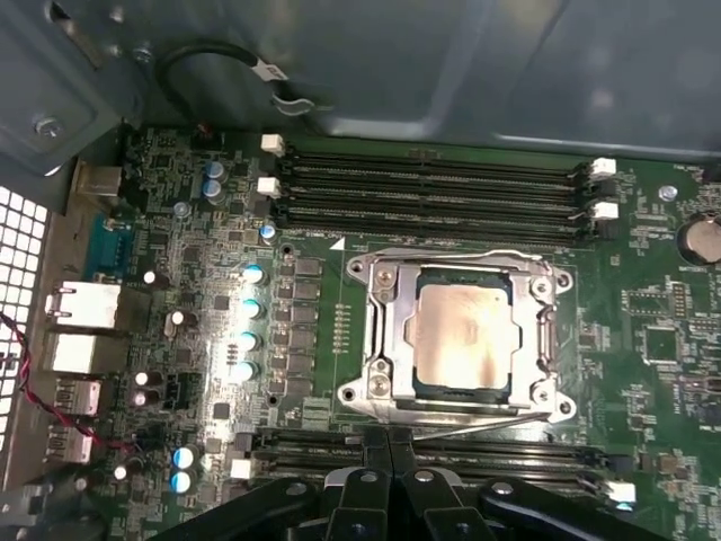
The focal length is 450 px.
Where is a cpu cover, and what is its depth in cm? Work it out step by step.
Location: (544, 327)
Edges: (364, 342), (554, 346)
Apparent span = sqrt((554 - 364)^2 + (346 - 342)^2) = 190 px
Physical span ≈ 8.2 cm
Depth = focal length * physical span / apparent span = 450 * 8.2 / 190 = 19.4 cm
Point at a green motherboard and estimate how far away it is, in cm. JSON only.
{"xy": [652, 327], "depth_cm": 20.0}
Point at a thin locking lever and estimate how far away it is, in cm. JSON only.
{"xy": [474, 428], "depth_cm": 18.9}
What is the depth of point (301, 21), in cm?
14.8
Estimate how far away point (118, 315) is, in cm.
17.0
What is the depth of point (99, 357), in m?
0.17
